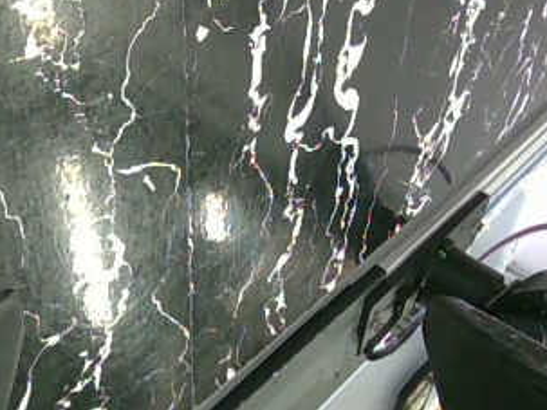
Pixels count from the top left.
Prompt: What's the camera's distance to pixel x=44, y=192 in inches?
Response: 9.7 inches

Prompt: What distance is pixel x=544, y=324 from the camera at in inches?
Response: 22.3 inches

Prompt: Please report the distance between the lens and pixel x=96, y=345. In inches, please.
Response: 12.6 inches

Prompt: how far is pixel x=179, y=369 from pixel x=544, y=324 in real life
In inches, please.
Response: 12.5 inches

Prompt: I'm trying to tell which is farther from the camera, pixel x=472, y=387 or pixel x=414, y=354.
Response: pixel x=414, y=354

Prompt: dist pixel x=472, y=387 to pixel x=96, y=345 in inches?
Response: 9.1 inches

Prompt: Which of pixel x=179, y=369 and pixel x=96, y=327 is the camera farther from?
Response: pixel x=179, y=369

